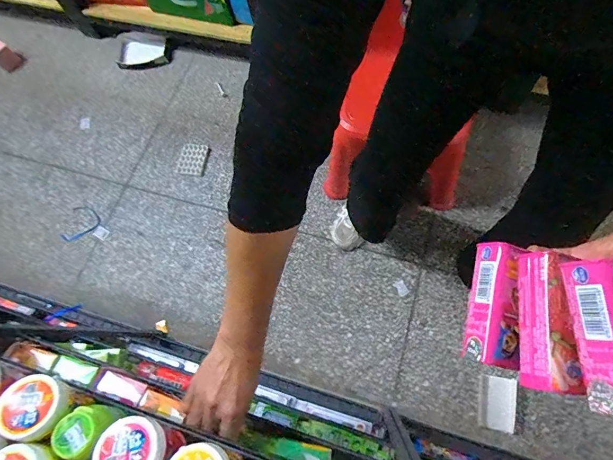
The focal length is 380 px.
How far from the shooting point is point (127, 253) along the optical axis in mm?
1232

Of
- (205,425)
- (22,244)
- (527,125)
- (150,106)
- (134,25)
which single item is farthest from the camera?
(134,25)

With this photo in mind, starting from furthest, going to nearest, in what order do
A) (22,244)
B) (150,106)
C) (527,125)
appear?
(150,106), (22,244), (527,125)

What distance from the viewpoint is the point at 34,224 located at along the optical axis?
1.311 m

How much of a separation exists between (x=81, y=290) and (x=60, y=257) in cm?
14.2

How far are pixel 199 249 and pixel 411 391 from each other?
736 millimetres

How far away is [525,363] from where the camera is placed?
0.908ft

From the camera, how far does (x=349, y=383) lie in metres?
1.009

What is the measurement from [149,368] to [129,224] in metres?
0.741

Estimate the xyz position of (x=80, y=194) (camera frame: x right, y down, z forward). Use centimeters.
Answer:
(-76.4, -11.9, 132.0)

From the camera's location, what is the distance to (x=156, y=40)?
160.8cm

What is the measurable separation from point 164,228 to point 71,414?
946 millimetres

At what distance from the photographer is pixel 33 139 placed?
1.442 meters

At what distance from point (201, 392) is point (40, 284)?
1.036 metres

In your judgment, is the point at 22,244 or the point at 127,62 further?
the point at 127,62

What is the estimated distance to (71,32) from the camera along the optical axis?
159.3cm

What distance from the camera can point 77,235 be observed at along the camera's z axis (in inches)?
50.51

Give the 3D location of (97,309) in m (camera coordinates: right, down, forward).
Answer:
(-0.614, 0.234, 1.144)

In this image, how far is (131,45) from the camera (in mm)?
1577

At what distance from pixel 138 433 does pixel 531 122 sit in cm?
121.1

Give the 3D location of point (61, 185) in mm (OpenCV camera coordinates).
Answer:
(-842, -152, 1343)

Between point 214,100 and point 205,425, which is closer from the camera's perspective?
point 205,425
